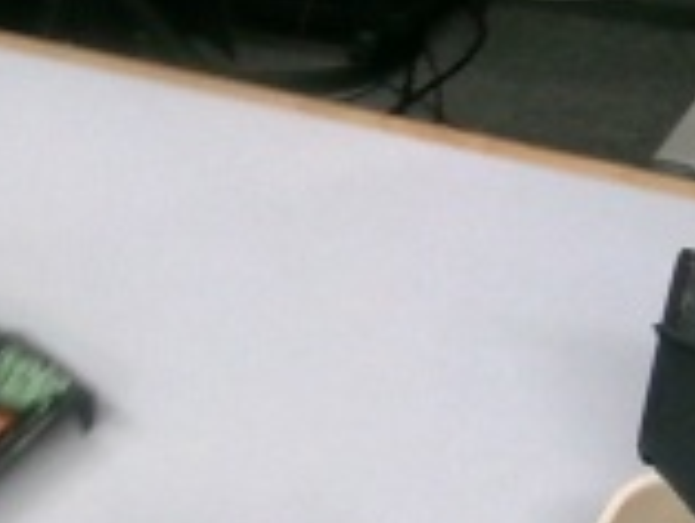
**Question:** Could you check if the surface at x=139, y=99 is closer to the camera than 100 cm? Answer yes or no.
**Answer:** yes

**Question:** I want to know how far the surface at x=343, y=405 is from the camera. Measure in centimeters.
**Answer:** It's about 38.5 cm away.

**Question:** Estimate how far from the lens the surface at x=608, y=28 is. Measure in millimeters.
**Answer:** Somewhere near 1926 mm.

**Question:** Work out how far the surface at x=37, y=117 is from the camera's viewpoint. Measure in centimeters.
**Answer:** The depth is 57.9 cm.

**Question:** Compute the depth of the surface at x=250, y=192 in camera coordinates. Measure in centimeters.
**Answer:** Close to 50.0 cm.

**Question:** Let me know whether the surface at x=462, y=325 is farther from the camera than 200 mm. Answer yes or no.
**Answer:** yes

